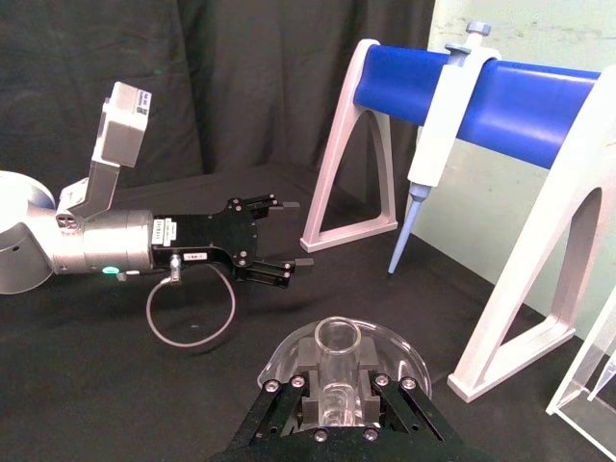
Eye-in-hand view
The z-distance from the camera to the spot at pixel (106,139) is 0.24 m.
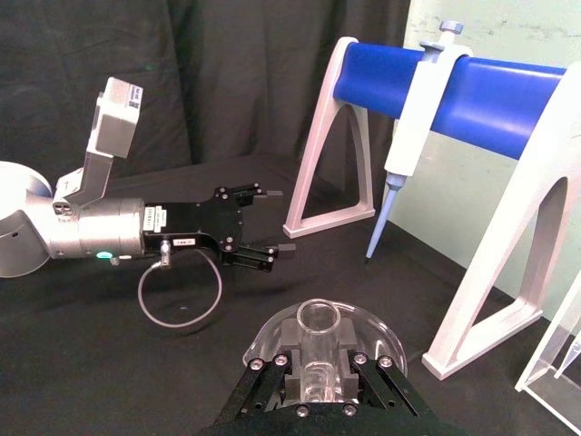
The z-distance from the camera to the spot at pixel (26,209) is 0.30 m.
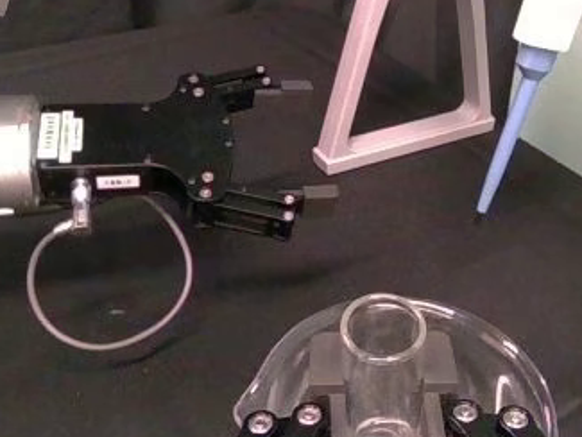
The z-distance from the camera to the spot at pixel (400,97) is 0.64 m.
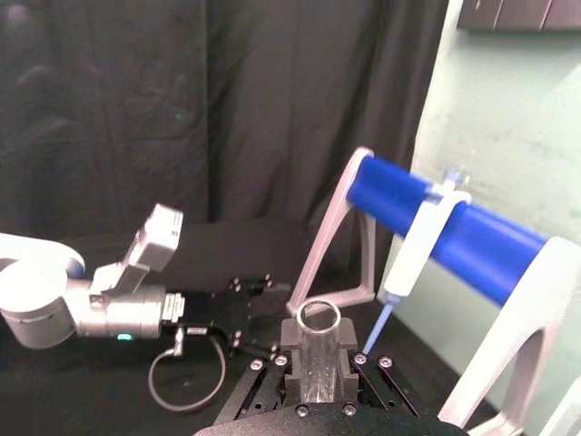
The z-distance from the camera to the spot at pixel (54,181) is 0.68 m.
